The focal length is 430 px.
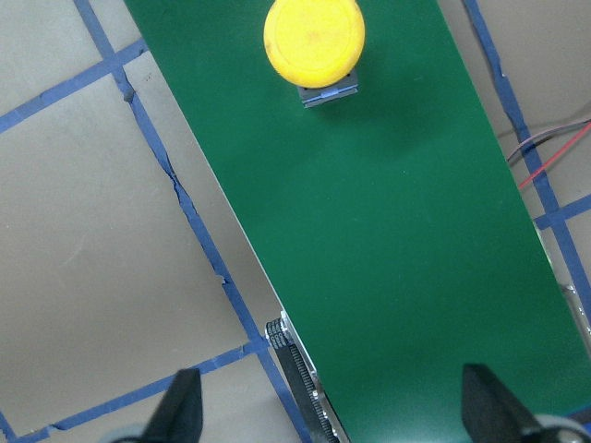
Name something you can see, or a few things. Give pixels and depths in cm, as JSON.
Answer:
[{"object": "yellow button", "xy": [314, 41], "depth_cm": 17.7}]

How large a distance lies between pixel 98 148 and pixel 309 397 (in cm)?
23.5

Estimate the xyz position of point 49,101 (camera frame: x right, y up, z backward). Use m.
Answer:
(-0.185, 0.090, -0.319)

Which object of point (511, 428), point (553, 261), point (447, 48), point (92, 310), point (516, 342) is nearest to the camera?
point (511, 428)

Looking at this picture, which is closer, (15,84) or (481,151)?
(481,151)

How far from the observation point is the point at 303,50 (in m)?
0.178

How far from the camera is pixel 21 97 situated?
320 millimetres

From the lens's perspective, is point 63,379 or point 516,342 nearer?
point 516,342

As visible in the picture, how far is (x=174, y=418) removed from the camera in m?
0.115

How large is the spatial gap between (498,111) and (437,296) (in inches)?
5.52

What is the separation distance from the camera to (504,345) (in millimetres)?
249

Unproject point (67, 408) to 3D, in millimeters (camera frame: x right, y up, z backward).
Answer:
(-195, -158, -362)

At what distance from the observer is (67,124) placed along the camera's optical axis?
321 millimetres

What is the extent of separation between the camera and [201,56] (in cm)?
23.5

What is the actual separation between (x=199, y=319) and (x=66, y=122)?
7.11 inches

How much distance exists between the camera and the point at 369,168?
23.9cm

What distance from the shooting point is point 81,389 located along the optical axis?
0.358 meters

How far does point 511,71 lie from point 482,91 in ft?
0.073
